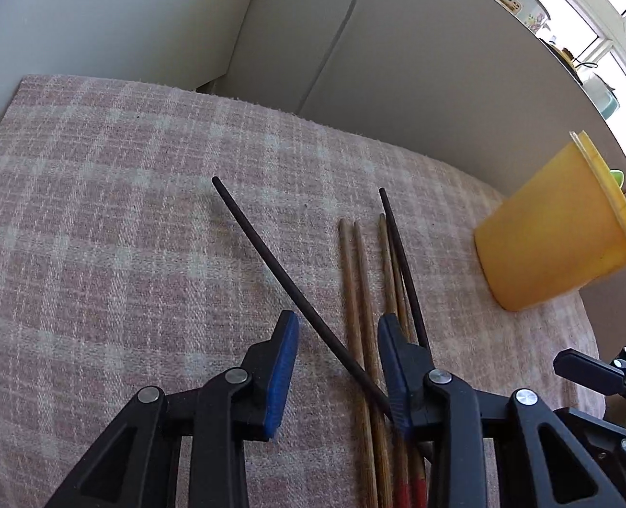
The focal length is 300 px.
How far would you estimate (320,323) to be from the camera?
0.15 m

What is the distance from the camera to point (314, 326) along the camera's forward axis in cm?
15.5

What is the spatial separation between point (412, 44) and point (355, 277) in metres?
0.33

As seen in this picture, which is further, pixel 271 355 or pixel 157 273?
pixel 157 273

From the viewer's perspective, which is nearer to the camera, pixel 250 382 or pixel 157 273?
pixel 250 382

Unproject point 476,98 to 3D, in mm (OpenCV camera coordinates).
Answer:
(222, -215, 320)

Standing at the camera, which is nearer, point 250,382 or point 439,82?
point 250,382

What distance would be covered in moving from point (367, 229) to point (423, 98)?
0.27m

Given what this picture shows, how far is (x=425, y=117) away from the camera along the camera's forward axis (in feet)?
1.25

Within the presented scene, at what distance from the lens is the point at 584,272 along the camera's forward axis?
0.19m

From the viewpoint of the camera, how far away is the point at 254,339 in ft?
0.52

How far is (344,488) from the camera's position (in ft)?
0.43

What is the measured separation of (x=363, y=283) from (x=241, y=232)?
0.292 feet

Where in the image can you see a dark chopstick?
[282,273]

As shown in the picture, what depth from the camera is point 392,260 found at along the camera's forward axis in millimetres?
222

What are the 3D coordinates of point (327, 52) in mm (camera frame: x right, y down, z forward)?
(16, -299, 366)

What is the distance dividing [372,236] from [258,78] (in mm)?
392

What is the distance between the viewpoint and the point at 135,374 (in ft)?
0.40
